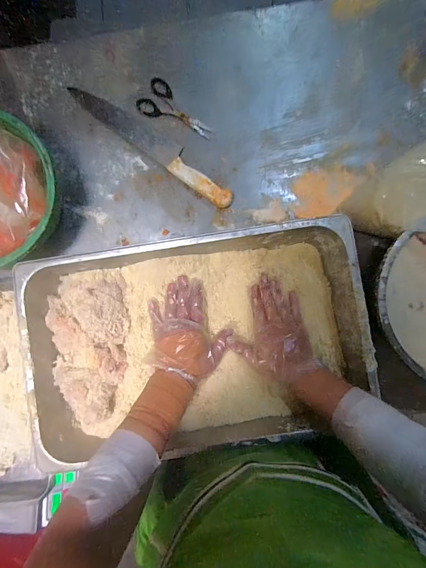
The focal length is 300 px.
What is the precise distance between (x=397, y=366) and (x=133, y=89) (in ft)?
2.230

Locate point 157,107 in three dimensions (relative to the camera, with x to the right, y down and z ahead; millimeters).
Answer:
(-108, -344, 585)

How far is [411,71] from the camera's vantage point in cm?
59.4

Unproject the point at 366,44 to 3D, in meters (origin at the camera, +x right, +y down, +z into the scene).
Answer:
(0.309, -0.482, 0.602)

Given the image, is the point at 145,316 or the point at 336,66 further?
the point at 336,66

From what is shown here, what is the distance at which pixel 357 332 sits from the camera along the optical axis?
47.6 cm

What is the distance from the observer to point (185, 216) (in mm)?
579

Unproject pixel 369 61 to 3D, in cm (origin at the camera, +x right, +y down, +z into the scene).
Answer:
(31.3, -44.6, 60.0)

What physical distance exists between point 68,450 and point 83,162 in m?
0.527

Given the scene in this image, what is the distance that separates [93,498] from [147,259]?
34.9cm

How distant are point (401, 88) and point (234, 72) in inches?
12.99

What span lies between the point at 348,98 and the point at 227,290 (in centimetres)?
45.1

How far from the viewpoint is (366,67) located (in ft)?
1.965

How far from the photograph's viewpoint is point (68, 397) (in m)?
0.501

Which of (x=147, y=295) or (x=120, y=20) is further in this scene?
(x=120, y=20)

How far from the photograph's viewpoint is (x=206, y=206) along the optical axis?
579mm

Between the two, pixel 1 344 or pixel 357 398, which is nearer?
pixel 357 398

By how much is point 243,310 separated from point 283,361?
0.386 feet

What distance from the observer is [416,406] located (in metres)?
0.440

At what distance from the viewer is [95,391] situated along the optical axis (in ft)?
1.640

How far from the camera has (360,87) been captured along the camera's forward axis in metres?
0.596

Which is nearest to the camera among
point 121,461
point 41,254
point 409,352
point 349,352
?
point 121,461

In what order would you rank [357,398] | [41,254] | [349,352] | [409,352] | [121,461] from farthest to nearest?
[41,254], [349,352], [409,352], [357,398], [121,461]
